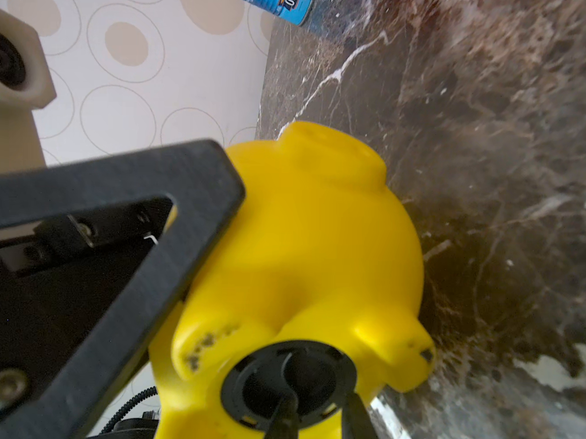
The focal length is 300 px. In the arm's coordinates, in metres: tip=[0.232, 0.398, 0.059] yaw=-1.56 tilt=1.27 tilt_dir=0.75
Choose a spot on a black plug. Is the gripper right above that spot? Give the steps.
Black plug: at (233, 390)
Where the gripper would land: (321, 409)
Gap right in the picture ≈ 0.004 m
Gap up in the picture ≈ 0.007 m
Picture right, in the arm's axes = (cos(yaw), sin(yaw)) = (cos(-1.56), sin(-1.56)) = (0.011, -1.000)
Picture up, in the arm's axes = (-sin(yaw), cos(yaw)) = (1.000, 0.011)
Move = gap right × picture right + gap up × picture up = 0.004 × (0.011, -1.000) + 0.007 × (1.000, 0.011) = (0.007, -0.004) m
New position = tip + move = (0.232, 0.398) + (0.007, -0.004) = (0.239, 0.394) m
Length of the move = √(0.007² + (-0.004)²) = 0.008 m
Lined up (within 0.02 m)? 0.008 < 0.02, so yes
